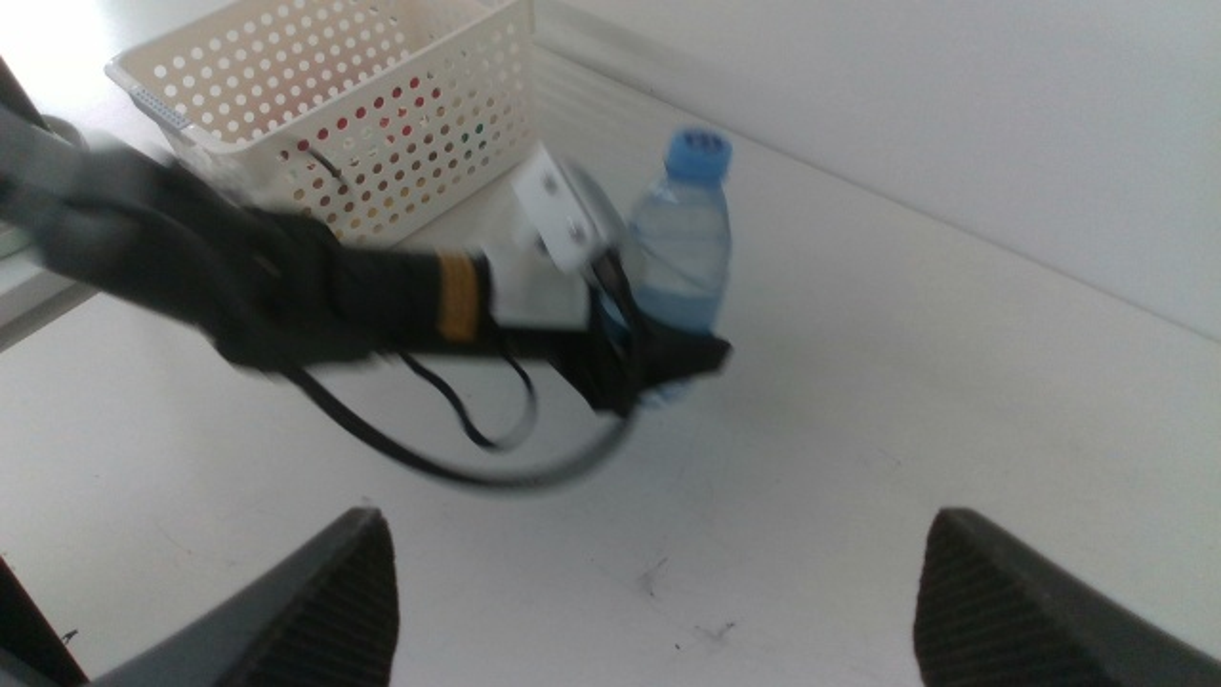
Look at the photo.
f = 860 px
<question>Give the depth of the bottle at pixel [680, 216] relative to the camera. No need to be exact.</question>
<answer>42 cm</answer>
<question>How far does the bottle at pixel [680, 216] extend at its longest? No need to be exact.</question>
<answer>10 cm</answer>
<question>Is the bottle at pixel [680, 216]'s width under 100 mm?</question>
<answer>yep</answer>
